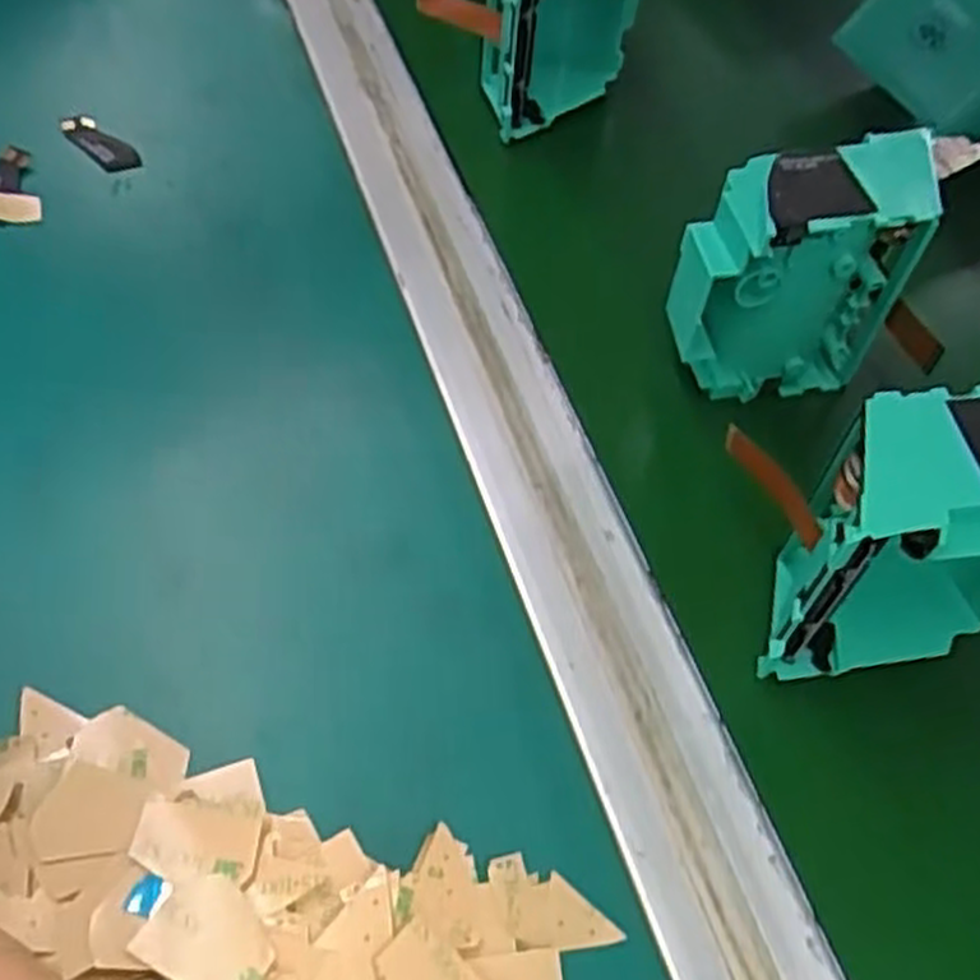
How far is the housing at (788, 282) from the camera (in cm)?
31.2
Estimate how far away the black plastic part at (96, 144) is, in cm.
38.5
